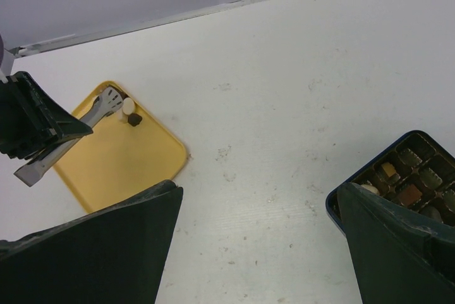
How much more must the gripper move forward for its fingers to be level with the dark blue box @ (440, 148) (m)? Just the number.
0.168
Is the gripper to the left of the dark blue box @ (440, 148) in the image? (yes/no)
Yes.
